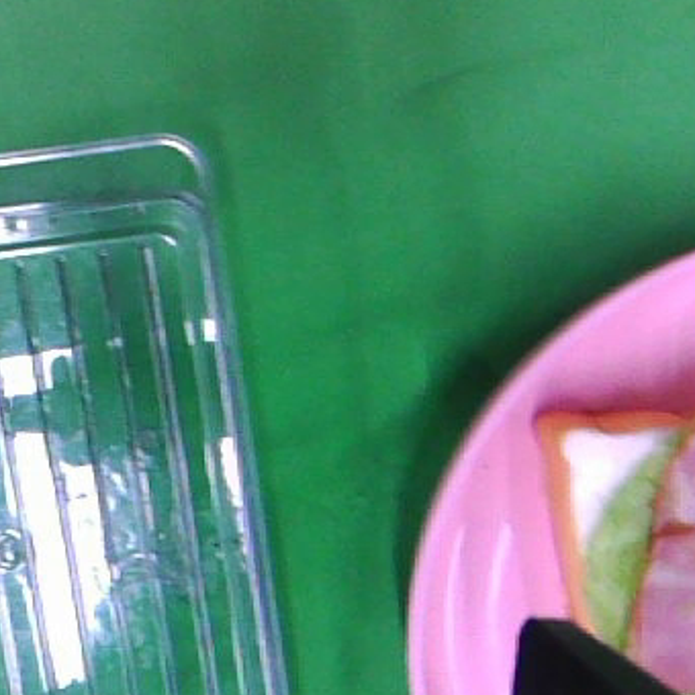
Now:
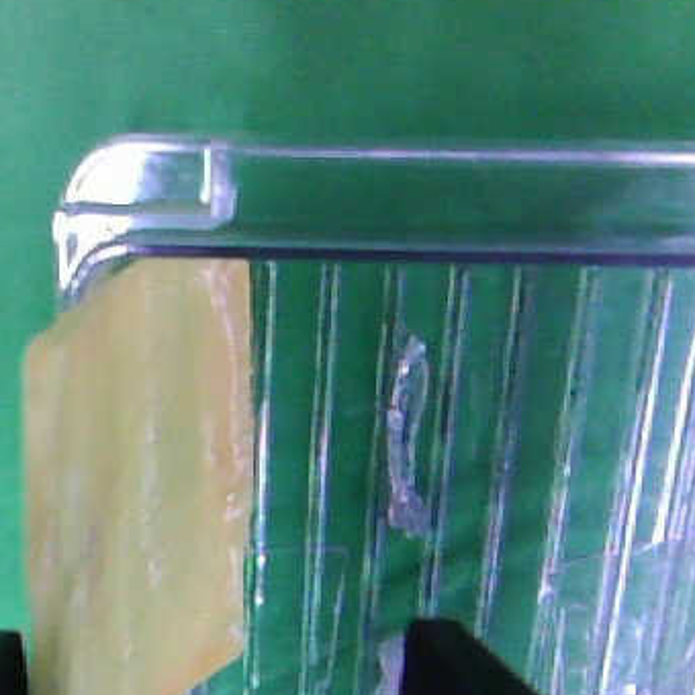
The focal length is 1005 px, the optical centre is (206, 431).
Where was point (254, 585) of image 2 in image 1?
out of view
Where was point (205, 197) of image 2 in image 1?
out of view
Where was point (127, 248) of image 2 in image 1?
out of view
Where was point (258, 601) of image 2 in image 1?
out of view
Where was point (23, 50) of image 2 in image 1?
out of view
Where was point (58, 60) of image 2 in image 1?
out of view
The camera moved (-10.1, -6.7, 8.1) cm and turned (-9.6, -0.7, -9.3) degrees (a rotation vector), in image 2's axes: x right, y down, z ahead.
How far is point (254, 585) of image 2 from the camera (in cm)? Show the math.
In image 1: out of view, so can't triangulate
Estimated depth ≈ 19.4 cm
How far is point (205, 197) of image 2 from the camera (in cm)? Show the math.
In image 1: out of view, so can't triangulate
Estimated depth ≈ 12.8 cm
